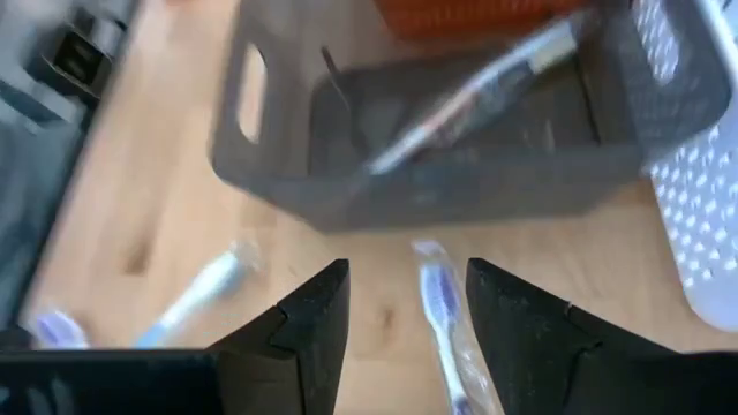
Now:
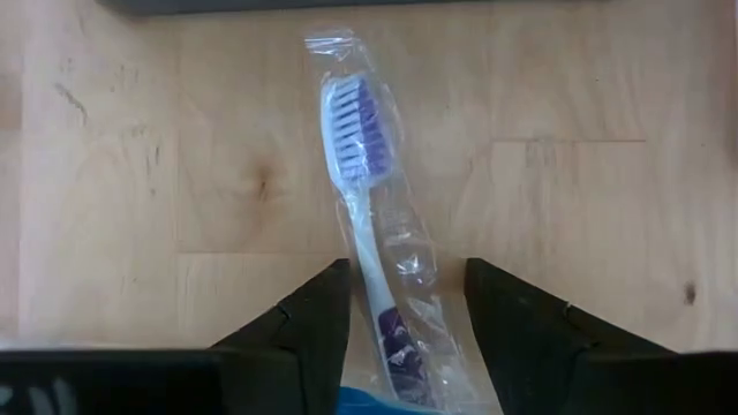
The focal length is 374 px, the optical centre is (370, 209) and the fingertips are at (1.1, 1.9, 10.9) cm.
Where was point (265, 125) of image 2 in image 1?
[389, 288]
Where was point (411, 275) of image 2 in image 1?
[475, 378]
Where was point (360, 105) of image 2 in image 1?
[440, 278]
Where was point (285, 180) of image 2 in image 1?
[401, 318]
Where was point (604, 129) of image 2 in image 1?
[593, 290]
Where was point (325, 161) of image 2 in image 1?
[423, 308]
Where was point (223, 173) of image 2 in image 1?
[367, 314]
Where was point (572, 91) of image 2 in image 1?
[569, 266]
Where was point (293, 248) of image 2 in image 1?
[406, 358]
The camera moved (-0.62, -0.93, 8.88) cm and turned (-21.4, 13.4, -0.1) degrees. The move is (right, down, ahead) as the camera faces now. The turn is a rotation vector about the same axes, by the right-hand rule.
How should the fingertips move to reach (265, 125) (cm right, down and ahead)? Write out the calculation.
In image 1: (389, 288)
Lens distortion: small
Without the rotation = (389, 288) rotated by (21.4, -13.4, 0.1) degrees = (300, 146)
Shift in x = 300 - 265 = 35 px
Pixels from centre = 300 - 370 = -70 px
Depth = (focal length * move right - pixels from centre * move ahead) / shift = (374 * (-0.62) - (-70) * 8.88) / 35 = (-231.88 - (-621.6)) / 35 = 389.72 / 35 = 11.1 cm
Right of the camera = (x - centre x) * depth / focal length = (265 - 370) * 11.1 / 374 = -3.1 cm
Down from the camera = (y - centre y) * depth / focal length = (125 - 209) * 11.1 / 374 = -2.5 cm
Offset = (right, down, depth) - fingertips = (-3.1, -2.5, 11.1) - (1.1, 1.9, 10.9) = (-4.2, -4.4, 0.2) cm
Between the fingers? no
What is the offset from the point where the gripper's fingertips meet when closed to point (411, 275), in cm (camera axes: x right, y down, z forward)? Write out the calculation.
In image 1: (475, 378)
Lens distortion: small
Without the rotation = (475, 378) rotated by (21.4, -13.4, 0.1) degrees = (379, 225)
Shift in y = 225 - 275 = -50 px
Pixels from centre = 225 - 209 = 16 px
Depth = (focal length * move down - pixels from centre * move ahead) / shift = (374 * (-0.93) - 16 * 8.88) / (-50) = (-347.82 - 142.08) / (-50) = -489.9 / (-50) = 9.8 cm
Right of the camera = (x - centre x) * depth / focal length = (411 - 370) * 9.8 / 374 = 1.1 cm
Down from the camera = (y - centre y) * depth / focal length = (275 - 209) * 9.8 / 374 = 1.7 cm
Offset = (right, down, depth) - fingertips = (1.1, 1.7, 9.8) - (1.1, 1.9, 10.9) = (0.0, -0.2, -1.1) cm
Between the fingers? yes
